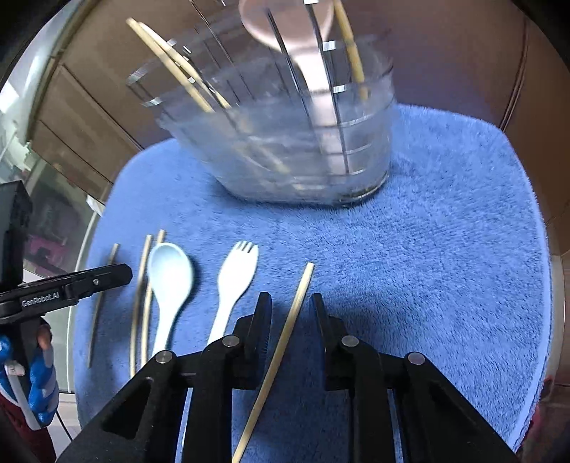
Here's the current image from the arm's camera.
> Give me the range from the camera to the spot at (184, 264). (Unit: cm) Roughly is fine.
Approx. 15 cm
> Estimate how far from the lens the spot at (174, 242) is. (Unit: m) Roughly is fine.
Approx. 0.19 m
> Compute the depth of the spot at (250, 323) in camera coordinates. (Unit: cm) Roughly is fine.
Approx. 9 cm
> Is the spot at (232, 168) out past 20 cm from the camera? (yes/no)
No
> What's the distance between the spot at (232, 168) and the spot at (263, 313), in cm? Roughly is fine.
Approx. 9 cm
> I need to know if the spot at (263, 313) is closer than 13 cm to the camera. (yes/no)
Yes
